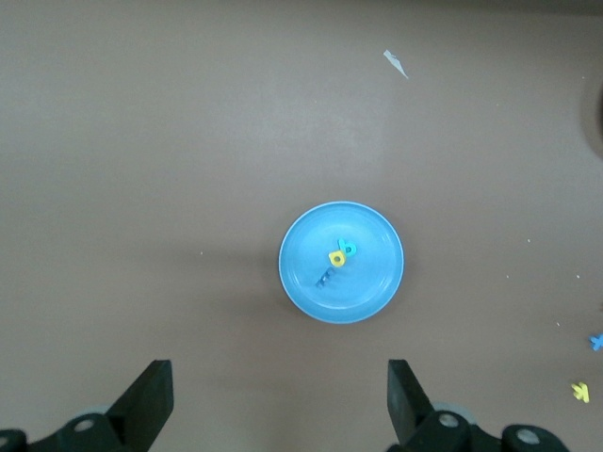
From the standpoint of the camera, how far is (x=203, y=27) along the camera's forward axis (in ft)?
1.812

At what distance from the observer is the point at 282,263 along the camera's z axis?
0.577 metres

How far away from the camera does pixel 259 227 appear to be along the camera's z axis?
591mm

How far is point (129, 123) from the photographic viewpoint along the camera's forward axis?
0.569m

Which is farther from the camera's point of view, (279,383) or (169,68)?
(279,383)

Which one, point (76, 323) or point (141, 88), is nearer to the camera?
point (141, 88)

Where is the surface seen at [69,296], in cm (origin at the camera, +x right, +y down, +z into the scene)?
(-39.1, 11.0, 60.1)

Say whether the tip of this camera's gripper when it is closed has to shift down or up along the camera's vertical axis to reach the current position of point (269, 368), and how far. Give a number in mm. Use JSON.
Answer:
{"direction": "down", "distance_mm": 174}

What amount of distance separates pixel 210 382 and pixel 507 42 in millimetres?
732

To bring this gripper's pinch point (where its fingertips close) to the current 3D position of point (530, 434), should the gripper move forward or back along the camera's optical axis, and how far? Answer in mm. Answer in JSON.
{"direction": "back", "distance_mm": 70}

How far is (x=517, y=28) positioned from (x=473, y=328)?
48.3 centimetres

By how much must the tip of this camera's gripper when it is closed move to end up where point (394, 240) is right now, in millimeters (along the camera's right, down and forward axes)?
(152, -46, 413)

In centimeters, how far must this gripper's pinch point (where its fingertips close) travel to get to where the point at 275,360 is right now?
48.4

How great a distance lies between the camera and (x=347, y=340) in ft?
2.024

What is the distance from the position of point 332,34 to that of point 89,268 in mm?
540

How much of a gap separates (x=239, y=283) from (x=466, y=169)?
412 mm

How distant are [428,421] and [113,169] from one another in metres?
0.600

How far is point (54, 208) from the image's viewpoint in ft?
1.915

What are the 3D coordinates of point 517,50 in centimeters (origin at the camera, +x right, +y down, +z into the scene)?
(33.2, -28.0, 56.2)

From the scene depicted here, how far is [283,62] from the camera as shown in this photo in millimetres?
560

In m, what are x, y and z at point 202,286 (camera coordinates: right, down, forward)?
(-0.169, 0.094, 0.602)

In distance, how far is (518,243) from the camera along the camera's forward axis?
23.62 inches

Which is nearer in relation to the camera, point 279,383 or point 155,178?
point 155,178

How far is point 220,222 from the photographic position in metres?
0.590

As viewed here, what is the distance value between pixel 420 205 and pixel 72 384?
2.170 ft
